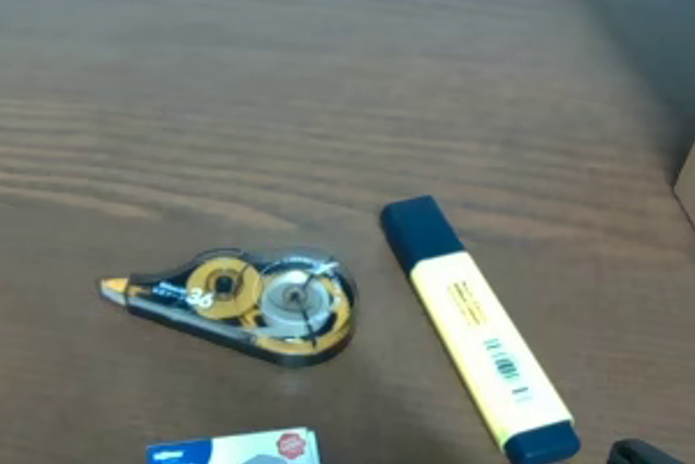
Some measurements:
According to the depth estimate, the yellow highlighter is 23.9 centimetres from the camera.
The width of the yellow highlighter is 2.4 centimetres.
